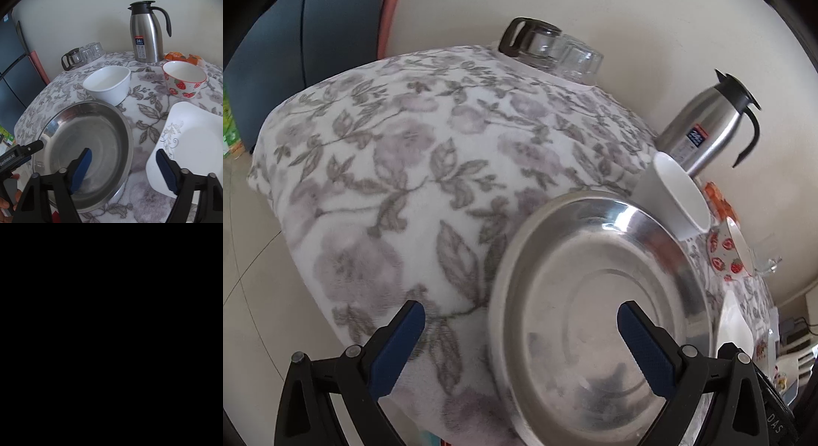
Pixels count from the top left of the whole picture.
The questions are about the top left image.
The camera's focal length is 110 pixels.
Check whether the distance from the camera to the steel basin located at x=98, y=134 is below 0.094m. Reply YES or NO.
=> NO
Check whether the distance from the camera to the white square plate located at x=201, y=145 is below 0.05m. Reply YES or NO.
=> NO
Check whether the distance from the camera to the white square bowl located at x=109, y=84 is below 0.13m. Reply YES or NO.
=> NO
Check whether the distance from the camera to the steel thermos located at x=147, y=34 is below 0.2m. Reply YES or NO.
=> NO
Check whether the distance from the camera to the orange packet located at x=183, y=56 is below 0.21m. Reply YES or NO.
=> NO
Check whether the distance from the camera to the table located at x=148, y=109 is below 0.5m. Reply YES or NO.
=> YES
